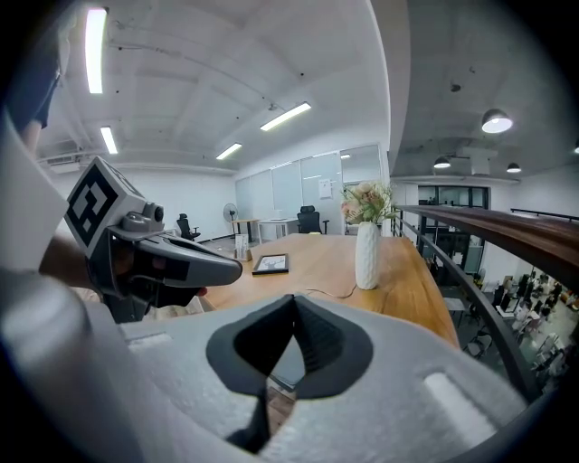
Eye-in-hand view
The straight-line distance between the surface at (320,168) and the surface at (289,230) is 186 cm.
The straight-line distance between the surface at (252,198) and the surface at (349,136) is 381 cm.
The straight-line distance between the surface at (257,130) and the surface at (289,254) is 434 cm.
The range from the camera to the surface at (289,230) is 328 cm.
The surface at (182,134) sits 302 cm from the camera.
From the lens, the surface at (252,198) is about 503 cm away.
Comparing how far the surface at (289,254) and the surface at (320,168) are from the camera, the nearer is the surface at (289,254).
Looking at the surface at (257,130) and the surface at (349,136), the one further back is the surface at (257,130).
